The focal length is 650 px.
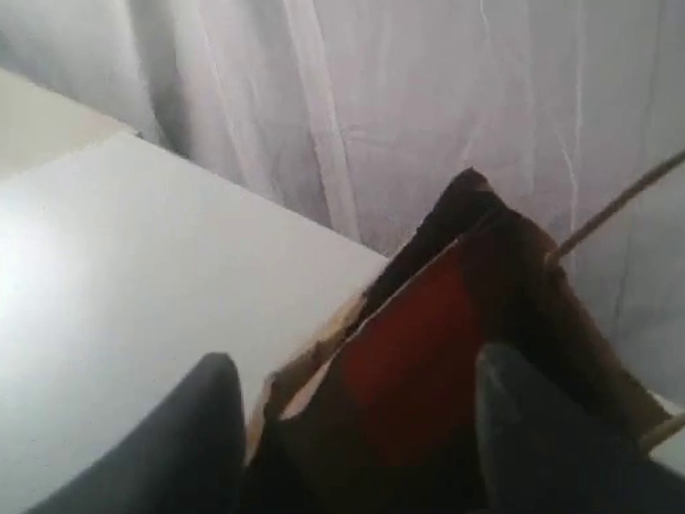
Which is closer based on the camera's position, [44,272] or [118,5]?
[44,272]

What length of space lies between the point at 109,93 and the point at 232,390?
51.80 inches

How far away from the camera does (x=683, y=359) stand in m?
0.547

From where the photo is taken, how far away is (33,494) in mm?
487

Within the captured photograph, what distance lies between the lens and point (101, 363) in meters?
0.588

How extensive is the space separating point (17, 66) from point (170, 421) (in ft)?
6.325

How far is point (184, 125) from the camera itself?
109.1 cm

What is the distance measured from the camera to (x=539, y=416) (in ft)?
0.297

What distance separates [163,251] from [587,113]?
454 millimetres

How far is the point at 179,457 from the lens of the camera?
8.6cm

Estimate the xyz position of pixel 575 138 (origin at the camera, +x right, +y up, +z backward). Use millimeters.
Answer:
(190, 97, -529)

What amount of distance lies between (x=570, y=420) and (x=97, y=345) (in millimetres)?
582

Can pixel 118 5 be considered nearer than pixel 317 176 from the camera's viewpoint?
No

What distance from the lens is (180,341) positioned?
597 millimetres

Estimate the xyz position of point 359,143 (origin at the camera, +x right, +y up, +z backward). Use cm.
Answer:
(2.0, 13.1, -74.8)

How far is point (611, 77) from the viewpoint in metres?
0.479

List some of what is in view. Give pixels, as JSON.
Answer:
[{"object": "red panel", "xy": [414, 349]}]

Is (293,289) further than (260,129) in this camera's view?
No
